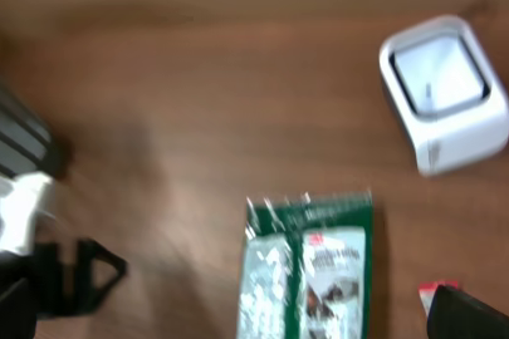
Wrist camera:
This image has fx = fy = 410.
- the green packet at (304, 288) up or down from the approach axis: down
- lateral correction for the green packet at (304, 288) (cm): 6.8 right
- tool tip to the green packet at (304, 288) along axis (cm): 22.9
